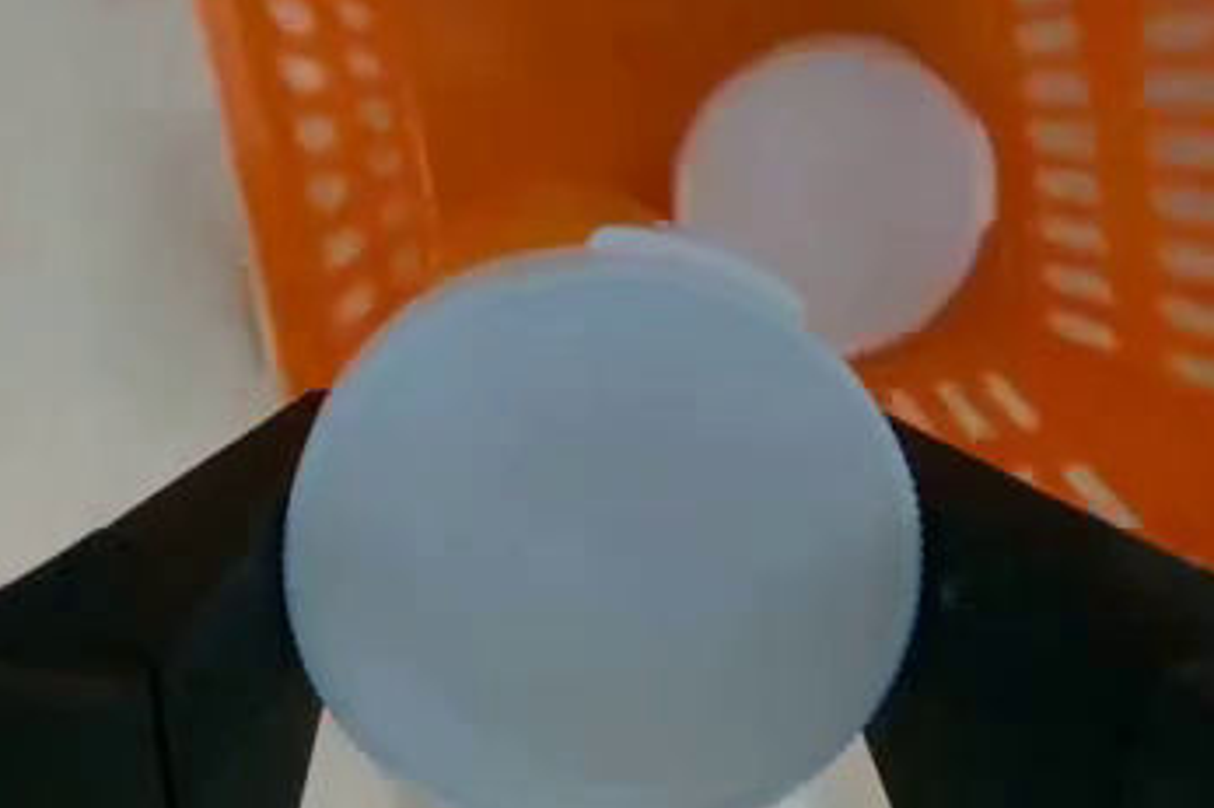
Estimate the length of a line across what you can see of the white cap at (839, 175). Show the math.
Physical span ≈ 4.6 cm
Edges: (721, 85), (968, 274)
Apparent span = √((968 − 721)² + (274 − 85)²) = 311 px
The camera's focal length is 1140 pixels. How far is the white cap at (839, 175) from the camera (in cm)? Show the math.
Distance = focal length × physical span ÷ apparent span = 1140 × 4.6 ÷ 311 = 16.9 cm
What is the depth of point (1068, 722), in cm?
6.4
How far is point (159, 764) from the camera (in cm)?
6.1
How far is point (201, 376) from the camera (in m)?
0.180
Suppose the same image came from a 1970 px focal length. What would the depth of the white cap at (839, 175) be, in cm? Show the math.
Distance = focal length × physical span ÷ apparent span = 1970 × 4.6 ÷ 311 = 29.1 cm
